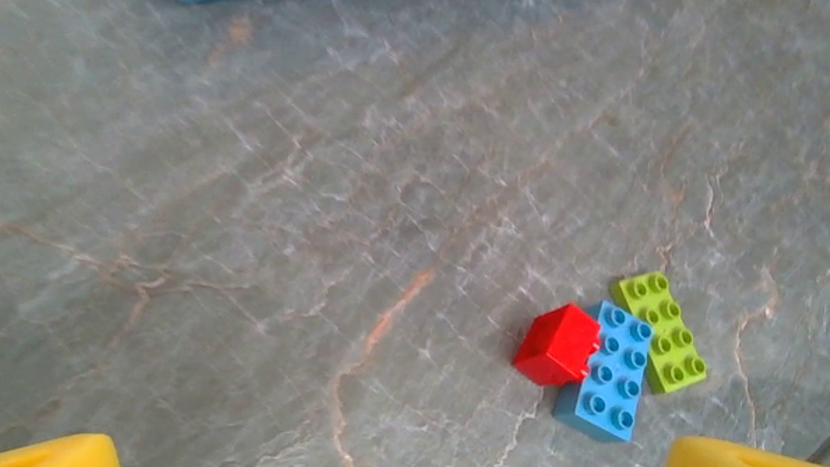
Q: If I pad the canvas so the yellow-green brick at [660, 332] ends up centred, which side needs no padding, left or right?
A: left
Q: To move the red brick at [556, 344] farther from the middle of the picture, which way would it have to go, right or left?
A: right
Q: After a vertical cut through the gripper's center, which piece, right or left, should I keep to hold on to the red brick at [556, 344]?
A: right
